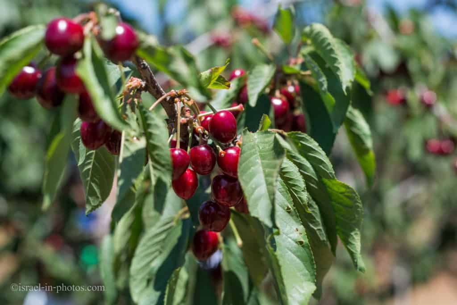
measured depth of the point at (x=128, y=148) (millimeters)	407
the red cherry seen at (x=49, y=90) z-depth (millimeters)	394
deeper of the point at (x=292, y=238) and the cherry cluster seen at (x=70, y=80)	point at (x=292, y=238)
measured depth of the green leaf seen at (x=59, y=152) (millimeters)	395
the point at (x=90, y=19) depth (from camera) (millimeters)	392
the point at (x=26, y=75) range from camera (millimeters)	426
